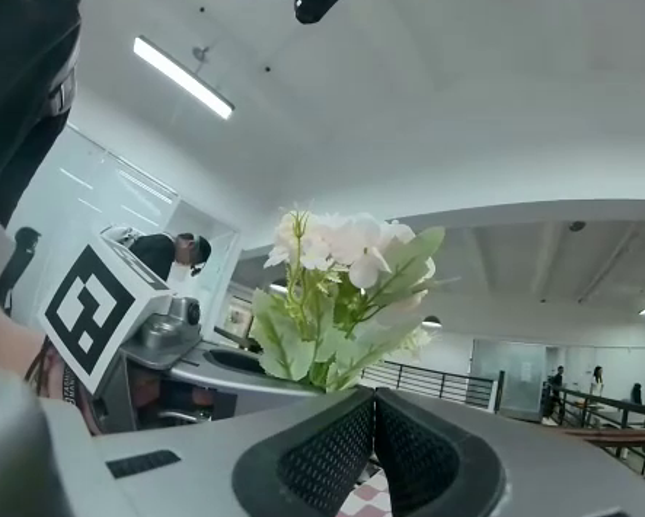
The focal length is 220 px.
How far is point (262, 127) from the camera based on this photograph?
3.073 m

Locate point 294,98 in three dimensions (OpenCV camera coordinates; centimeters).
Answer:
(-43.0, -203.5, 257.1)

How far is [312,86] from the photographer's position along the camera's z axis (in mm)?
2372

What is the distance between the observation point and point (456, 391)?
508.3cm

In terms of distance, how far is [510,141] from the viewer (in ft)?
3.938

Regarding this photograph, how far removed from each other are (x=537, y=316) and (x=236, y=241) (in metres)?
7.319

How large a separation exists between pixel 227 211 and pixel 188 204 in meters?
0.576

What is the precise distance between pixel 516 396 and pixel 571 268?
4201 millimetres

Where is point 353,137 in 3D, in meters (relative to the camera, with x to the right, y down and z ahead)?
(0.351, -1.620, 2.764)

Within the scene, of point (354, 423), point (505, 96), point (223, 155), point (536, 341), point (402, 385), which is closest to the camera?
point (354, 423)

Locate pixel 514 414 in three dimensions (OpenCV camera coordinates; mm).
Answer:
(5140, 4358, 3685)

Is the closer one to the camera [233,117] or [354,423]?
[354,423]

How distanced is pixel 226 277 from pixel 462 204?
3115mm

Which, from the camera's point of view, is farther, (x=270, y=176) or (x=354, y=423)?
(x=270, y=176)

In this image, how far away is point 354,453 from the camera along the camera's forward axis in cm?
7.6

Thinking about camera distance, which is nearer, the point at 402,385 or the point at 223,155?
the point at 223,155

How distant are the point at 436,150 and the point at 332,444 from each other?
2.136 metres

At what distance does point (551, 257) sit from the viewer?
2.822 meters

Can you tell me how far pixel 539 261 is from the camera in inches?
121.64

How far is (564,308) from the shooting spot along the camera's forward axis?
11.696 feet

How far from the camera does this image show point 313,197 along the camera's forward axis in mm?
2755

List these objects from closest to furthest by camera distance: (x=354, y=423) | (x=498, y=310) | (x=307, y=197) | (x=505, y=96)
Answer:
(x=354, y=423), (x=505, y=96), (x=307, y=197), (x=498, y=310)

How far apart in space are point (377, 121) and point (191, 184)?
2.664 meters
